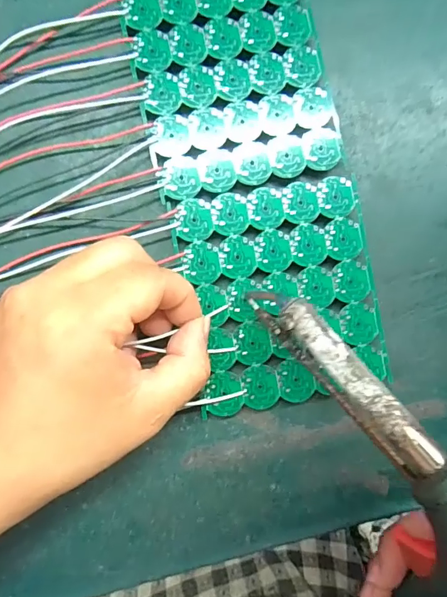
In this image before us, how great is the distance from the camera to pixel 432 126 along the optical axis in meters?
0.227

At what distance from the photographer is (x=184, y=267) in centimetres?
21.1

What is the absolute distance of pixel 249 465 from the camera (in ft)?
0.716

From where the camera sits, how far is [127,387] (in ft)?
0.536

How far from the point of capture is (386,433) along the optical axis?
15.9cm

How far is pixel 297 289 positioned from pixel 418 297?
0.069 m

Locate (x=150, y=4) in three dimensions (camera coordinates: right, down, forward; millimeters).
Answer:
(-37, -147, 213)

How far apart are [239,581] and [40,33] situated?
0.317 metres

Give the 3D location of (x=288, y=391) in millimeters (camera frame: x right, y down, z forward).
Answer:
(32, 46, 211)

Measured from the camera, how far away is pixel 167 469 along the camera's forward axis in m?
0.216

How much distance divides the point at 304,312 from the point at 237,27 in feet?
0.493

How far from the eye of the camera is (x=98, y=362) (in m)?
0.149

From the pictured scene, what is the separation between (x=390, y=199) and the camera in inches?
8.91

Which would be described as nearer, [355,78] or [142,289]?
[142,289]

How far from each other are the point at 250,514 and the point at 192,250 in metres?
0.137

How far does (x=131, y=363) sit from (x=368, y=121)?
0.573ft

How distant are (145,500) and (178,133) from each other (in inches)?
7.22

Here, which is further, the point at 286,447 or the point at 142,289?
the point at 286,447

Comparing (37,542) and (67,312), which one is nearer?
(67,312)

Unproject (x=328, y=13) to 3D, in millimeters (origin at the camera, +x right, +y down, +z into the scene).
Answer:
(56, -152, 224)

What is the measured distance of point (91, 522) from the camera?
0.706 feet
